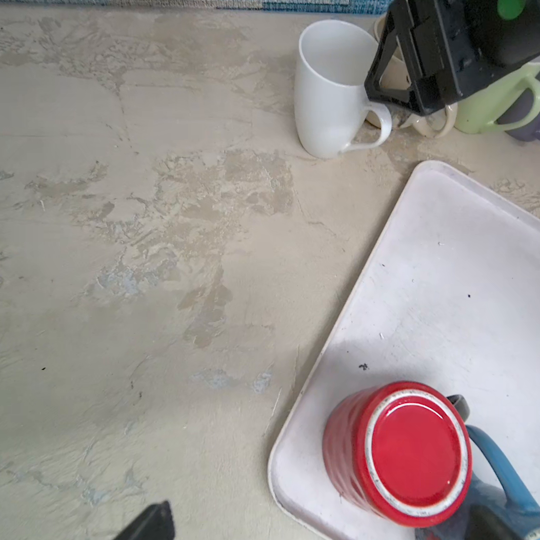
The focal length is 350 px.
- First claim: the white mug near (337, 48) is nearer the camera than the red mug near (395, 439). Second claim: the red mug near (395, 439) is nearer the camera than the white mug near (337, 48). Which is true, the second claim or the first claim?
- the second claim
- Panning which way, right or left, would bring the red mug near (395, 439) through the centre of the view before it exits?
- right
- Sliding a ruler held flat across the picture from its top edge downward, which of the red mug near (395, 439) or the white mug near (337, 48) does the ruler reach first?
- the white mug
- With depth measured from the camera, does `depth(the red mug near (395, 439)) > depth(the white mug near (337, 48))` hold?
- no
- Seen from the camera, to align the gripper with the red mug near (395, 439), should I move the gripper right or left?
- right
